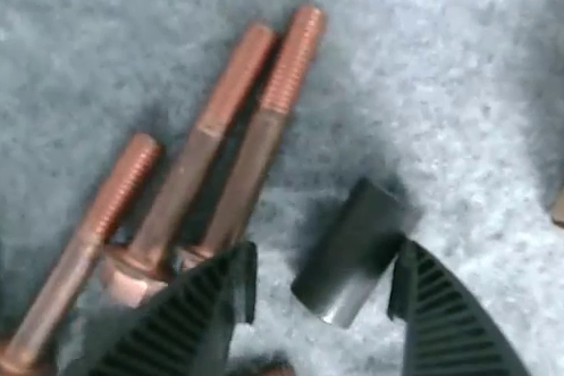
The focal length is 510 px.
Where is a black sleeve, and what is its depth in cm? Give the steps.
Pixel: (355, 242)
Edges: (313, 313), (392, 193)
Span in the image = sqrt((392 - 313)**2 + (313 - 193)**2) = 144 px
Real span ~ 3.5 cm
Distance from the camera = focal length * real span / span in the image = 510 * 3.5 / 144 = 12.4 cm
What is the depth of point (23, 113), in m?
0.14
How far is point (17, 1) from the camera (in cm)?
13.4
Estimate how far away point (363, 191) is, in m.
0.13
